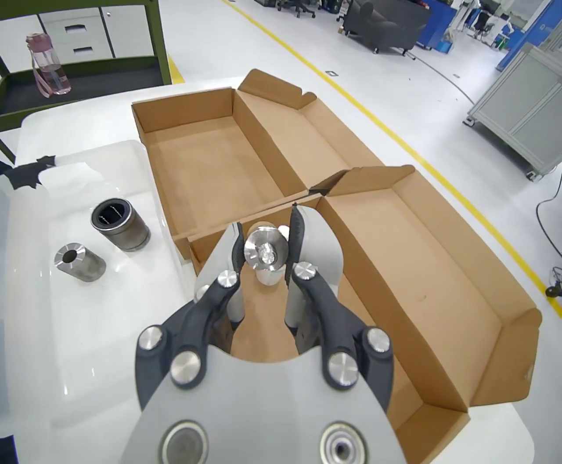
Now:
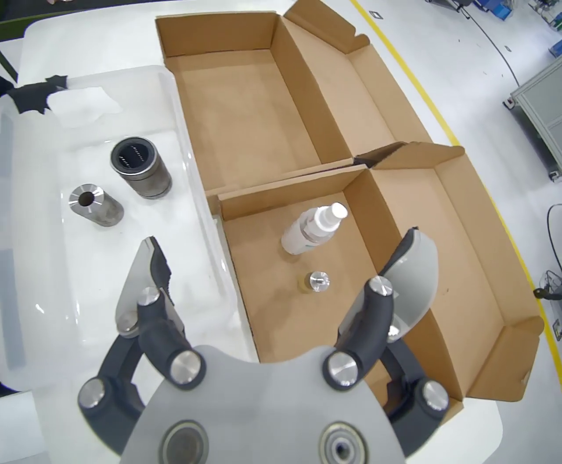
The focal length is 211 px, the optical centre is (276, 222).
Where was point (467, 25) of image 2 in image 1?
[414, 65]
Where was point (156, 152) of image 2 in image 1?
[132, 208]
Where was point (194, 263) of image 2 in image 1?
[172, 307]
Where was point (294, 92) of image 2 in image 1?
[256, 145]
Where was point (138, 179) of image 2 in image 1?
[115, 233]
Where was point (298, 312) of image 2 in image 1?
[279, 343]
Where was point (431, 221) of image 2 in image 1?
[398, 235]
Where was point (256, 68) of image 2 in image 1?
[222, 131]
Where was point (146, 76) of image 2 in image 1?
[122, 149]
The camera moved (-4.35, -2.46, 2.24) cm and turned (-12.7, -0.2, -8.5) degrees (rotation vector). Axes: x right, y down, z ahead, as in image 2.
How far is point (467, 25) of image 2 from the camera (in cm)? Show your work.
Match in image 1: (414, 65)
Lens distortion: too large to triangulate
Depth ≈ 207.6 cm
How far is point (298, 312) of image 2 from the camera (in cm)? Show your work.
Match in image 1: (279, 343)
Lens distortion: small
Without the rotation = (279, 343) rotated by (12.7, 0.2, 8.5) degrees = (266, 286)
Shift in x = 266 - 298 = -32 px
Pixels from centre = 266 - 276 = -10 px
Depth = (focal length * move right - pixels from centre * move ahead) / shift = (211 * (-4.35) - (-10) * 2.24) / (-32) = (-917.85 - (-22.4)) / (-32) = -895.45 / (-32) = 28.0 cm
